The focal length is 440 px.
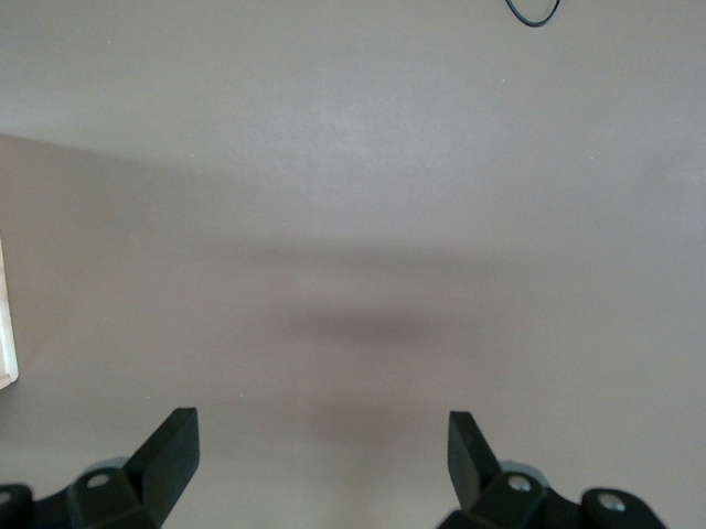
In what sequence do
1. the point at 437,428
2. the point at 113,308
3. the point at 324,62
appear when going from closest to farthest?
the point at 324,62
the point at 113,308
the point at 437,428

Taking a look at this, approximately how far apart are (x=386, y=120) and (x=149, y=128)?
299 millimetres

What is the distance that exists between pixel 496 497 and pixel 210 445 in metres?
0.636

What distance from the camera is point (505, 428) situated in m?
0.621

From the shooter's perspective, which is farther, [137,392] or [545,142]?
[137,392]

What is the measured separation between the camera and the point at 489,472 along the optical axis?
0.105m

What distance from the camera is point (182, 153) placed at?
0.560 meters

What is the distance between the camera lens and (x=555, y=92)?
1.800ft

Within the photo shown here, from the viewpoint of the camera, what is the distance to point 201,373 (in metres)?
0.609

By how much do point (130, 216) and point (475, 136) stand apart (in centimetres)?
45.7

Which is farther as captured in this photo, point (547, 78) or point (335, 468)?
point (335, 468)

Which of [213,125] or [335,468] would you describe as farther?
[335,468]

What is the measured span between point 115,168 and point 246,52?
0.223m

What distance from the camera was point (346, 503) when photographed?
636 mm

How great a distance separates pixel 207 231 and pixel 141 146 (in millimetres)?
134

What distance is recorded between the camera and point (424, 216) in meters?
0.573

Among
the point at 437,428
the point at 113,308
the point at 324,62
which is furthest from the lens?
the point at 437,428

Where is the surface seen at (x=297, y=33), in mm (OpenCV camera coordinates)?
(-77, -279, 538)

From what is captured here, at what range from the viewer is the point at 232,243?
1.898ft

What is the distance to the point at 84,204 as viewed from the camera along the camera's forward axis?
57.3 centimetres

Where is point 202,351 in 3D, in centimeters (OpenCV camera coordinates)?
(-21.7, 12.4, 60.5)

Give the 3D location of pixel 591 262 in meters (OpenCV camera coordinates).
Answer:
(0.306, 0.002, 0.582)

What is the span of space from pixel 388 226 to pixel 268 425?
0.328m
